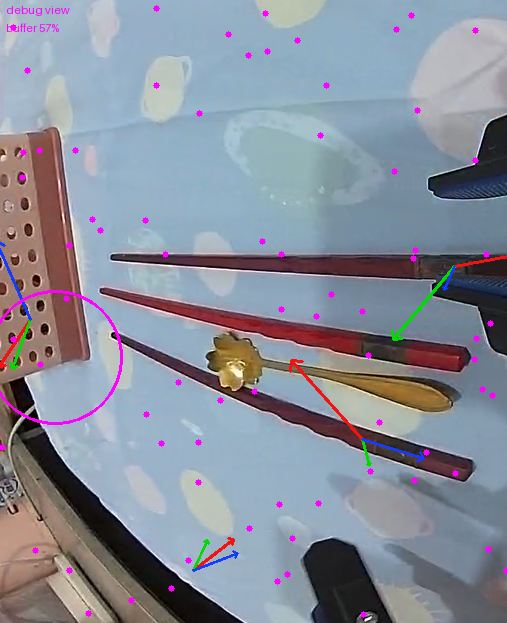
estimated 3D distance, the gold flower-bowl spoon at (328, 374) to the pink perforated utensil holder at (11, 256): 0.253 m.
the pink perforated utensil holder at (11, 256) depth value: 0.322 m.
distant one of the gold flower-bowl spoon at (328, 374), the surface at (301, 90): The gold flower-bowl spoon at (328, 374).
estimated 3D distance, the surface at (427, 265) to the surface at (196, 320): 0.133 m.
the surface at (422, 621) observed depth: 0.204 m.
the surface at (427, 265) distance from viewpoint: 0.146 m.
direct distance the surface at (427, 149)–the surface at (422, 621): 0.230 m.
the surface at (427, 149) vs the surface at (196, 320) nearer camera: The surface at (427, 149).
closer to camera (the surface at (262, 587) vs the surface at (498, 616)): The surface at (498, 616).
